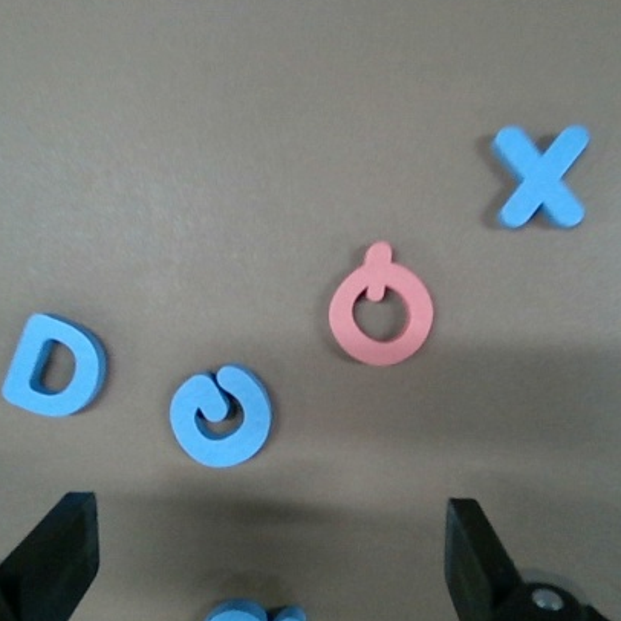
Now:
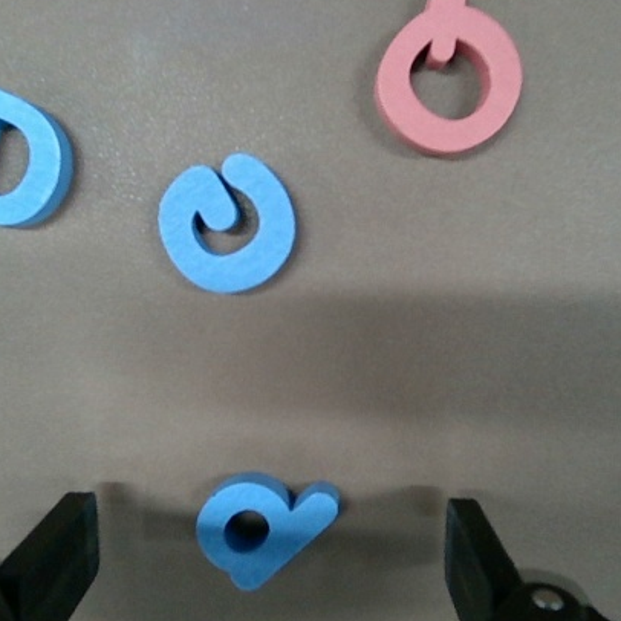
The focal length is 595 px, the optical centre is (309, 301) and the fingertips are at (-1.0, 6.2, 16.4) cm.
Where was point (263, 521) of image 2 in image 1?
out of view
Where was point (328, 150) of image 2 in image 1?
[295, 360]
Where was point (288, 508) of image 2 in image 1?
out of view
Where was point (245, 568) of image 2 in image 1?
out of view
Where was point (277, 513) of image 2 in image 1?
out of view
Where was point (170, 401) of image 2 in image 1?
[175, 547]
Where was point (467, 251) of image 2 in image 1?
[399, 430]
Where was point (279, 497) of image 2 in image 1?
out of view
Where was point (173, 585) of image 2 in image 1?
out of view
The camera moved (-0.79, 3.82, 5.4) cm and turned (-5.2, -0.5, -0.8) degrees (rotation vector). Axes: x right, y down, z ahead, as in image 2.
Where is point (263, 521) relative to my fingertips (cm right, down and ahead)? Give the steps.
In image 1: out of view, so can't triangulate
Estimated depth ≈ 15.5 cm
Right of the camera = (x - centre x) × depth / focal length = (263 - 309) × 15.5 / 595 = -1.2 cm
Down from the camera = (y - centre y) × depth / focal length = (521 - 301) × 15.5 / 595 = 5.7 cm
Offset = (right, down, depth) - fingertips = (-1.2, 5.7, 15.5) - (-1.0, 6.2, 16.4) = (-0.2, -0.5, -0.9) cm
Between the fingers? yes
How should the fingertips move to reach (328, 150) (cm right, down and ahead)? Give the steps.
In image 1: (295, 360)
Lens distortion: small
Corrected for the turn = (295, 360) rotated by (5.2, 0.5, 0.8) degrees = (300, 306)
Shift in y = 306 - 150 = 156 px
Pixels from centre = 306 - 301 = 5 px
Depth = (focal length × move down - pixels from centre × move ahead) / shift = (595 × 3.82 - 5 × 5.4) / 156 = (2272.9 - 27) / 156 = 2245.9 / 156 = 14.4 cm
Right of the camera = (x - centre x) × depth / focal length = (328 - 309) × 14.4 / 595 = 0.5 cm
Down from the camera = (y - centre y) × depth / focal length = (150 - 301) × 14.4 / 595 = -3.7 cm
Offset = (right, down, depth) - fingertips = (0.5, -3.7, 14.4) - (-1.0, 6.2, 16.4) = (1.5, -9.9, -2.0) cm
Between the fingers? no
